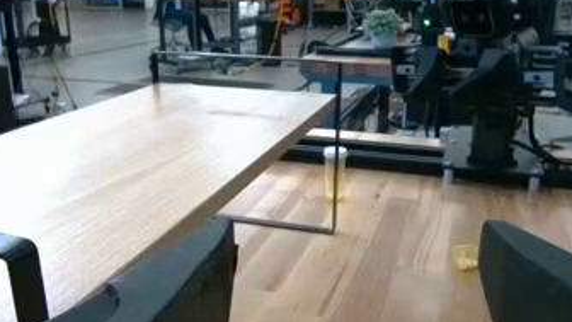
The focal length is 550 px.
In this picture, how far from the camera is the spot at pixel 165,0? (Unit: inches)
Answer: 172.4 in
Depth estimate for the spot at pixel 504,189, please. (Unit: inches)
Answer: 26.5 in
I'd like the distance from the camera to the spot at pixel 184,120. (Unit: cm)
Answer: 41.7 cm
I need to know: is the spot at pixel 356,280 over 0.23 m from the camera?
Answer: yes
